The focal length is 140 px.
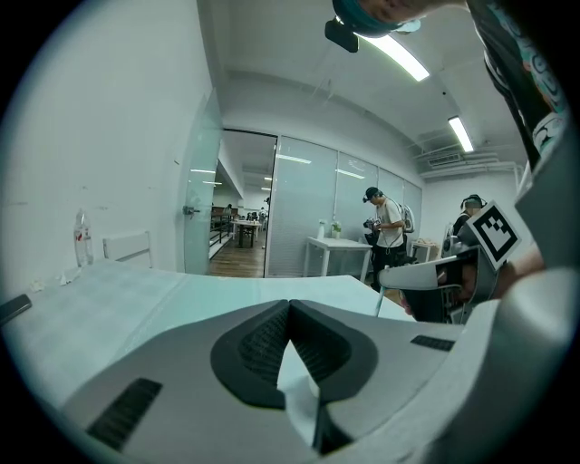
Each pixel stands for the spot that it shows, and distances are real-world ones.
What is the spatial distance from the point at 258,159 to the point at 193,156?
183.6 cm

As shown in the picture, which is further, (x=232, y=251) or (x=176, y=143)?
(x=232, y=251)

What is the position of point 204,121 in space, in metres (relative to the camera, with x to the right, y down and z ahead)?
(-0.876, -1.130, 1.046)

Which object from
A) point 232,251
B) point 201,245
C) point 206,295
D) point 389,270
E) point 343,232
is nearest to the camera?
point 389,270

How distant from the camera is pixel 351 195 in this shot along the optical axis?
2.359 m

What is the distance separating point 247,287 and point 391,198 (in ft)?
11.502

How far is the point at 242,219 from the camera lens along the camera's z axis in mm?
3747

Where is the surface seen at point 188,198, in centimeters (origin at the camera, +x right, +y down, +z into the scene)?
(-92.5, -30.9, 107.6)

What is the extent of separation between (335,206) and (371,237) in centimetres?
93.6

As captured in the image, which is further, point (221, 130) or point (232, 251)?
point (232, 251)

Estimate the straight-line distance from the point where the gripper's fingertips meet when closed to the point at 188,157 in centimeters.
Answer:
149.8

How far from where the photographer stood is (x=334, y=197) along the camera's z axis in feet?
7.458

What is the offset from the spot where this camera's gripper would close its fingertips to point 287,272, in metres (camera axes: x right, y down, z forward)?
(-0.038, 0.620, 2.083)

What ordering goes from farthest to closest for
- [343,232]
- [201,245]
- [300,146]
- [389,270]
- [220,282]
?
[343,232]
[300,146]
[201,245]
[220,282]
[389,270]

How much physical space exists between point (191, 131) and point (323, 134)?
2079 millimetres

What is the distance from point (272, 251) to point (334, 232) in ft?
3.403

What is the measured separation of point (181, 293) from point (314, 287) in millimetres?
444

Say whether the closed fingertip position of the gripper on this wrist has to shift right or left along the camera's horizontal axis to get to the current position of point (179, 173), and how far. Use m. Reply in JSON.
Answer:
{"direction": "left", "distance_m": 0.972}

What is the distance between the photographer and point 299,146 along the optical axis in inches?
79.48

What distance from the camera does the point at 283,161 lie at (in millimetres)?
1983

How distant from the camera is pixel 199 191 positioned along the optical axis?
51.68 inches

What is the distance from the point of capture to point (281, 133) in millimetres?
1911

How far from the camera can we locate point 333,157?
2186 millimetres

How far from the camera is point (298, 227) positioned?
215.6 centimetres

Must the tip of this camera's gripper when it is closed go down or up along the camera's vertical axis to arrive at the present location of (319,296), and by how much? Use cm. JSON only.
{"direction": "down", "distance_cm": 16.9}

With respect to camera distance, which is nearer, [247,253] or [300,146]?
[300,146]

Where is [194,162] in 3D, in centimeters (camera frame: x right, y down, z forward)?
(-90.7, -65.8, 107.0)
